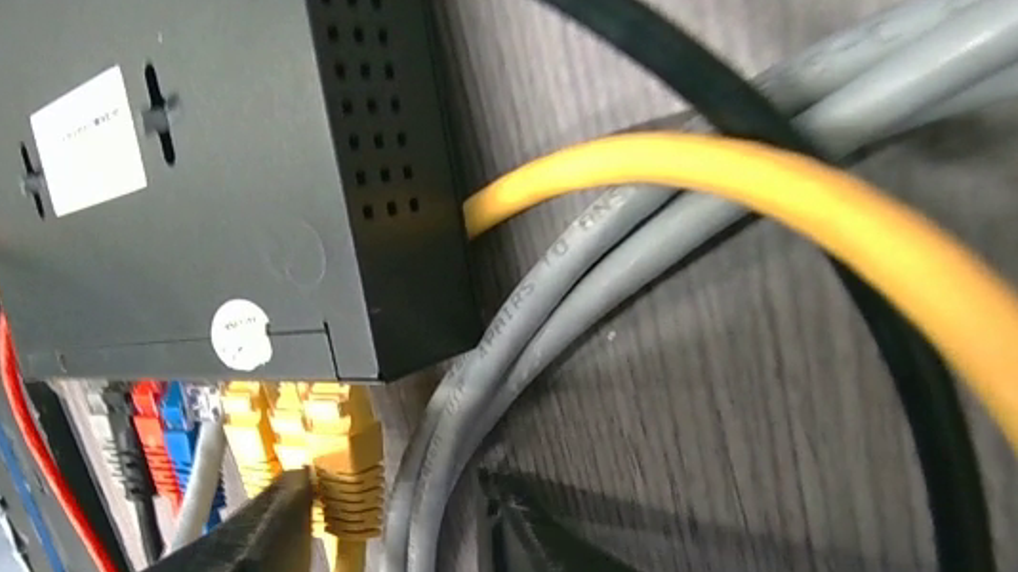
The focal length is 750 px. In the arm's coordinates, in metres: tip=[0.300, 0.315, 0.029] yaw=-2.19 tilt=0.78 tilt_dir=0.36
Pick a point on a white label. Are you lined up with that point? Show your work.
White label: pixel (84, 132)
Going straight down, the gripper lands at: (396, 489)
Gap right in the picture ≈ -0.073 m
Gap up in the picture ≈ 0.063 m
Picture right, in the arm's axes = (cos(yaw), sin(yaw)) = (cos(-2.19), sin(-2.19)) = (-0.580, -0.814)
Picture up, in the arm's axes = (-sin(yaw), cos(yaw)) = (0.814, -0.580)
Move = gap right · picture right + gap up · picture up = -0.073 · (-0.580, -0.814) + 0.063 · (0.814, -0.580) = (0.094, 0.023) m
Target = tip + move = (0.300, 0.315) + (0.094, 0.023) = (0.394, 0.338) m
Length of the move = √(0.094² + 0.023²) = 0.097 m
Lined up (within 0.02 m)? 0.097 ≥ 0.02, so no
